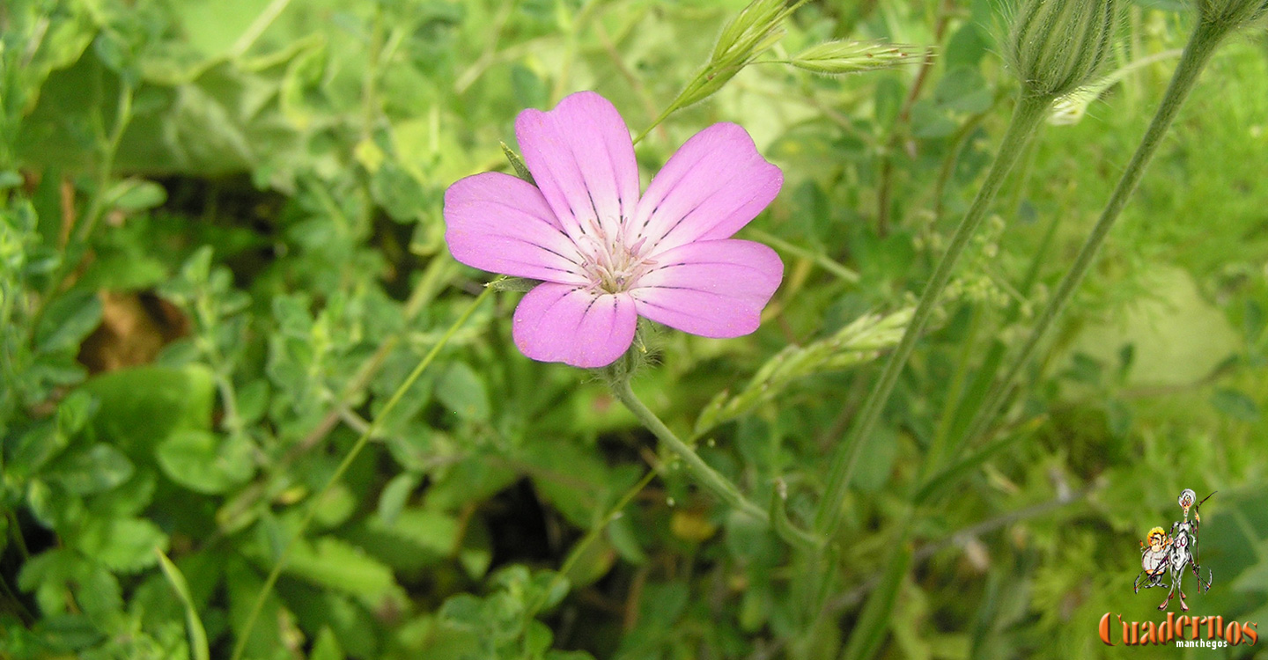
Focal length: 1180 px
Please report the distance between the lens and the point at <108, 277>. Tell me briefly. -> Roughly 8.4 inches.
Depth estimate for the flower stem near <925, 307>, please. Tell me briefly. -> Estimated at 5.1 inches.
How far is the pink flower from me, looking through this camera? Tell me briefly. -> Roughly 5.8 inches from the viewpoint.
Could you work out the distance between the pink flower near <618, 233> and the flower stem near <925, 307>? Tell me briefly. -> Straight line: 1.6 inches.
What distance is there between the point at <1186, 205> and the point at <108, 277>? Answer in a sentence. -> I'd say 7.7 inches.
Depth to the flower petal near <581, 162>, please. Answer in a sentence. -> The depth is 5.6 inches.
depth of the small green bud cluster near <809, 363>
Tell me briefly. -> Roughly 5.7 inches from the viewpoint.
